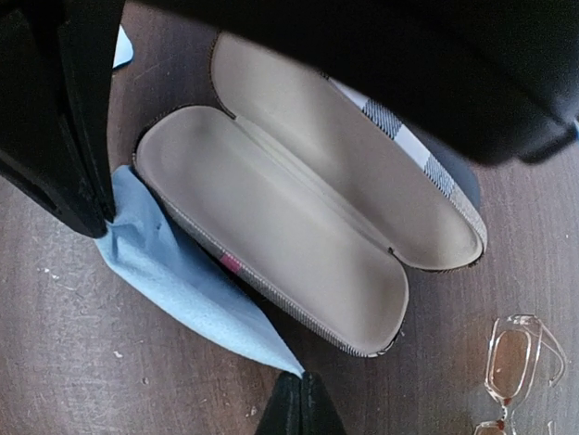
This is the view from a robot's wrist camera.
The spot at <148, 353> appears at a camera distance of 13.7 centimetres.
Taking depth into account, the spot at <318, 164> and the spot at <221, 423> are 14.5 centimetres apart.
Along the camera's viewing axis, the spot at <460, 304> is 19.2 centimetres out.
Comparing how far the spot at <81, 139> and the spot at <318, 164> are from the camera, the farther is the spot at <318, 164>.
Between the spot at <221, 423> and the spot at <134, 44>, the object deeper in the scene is the spot at <134, 44>.
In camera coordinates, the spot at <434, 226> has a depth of 13.8 centimetres.
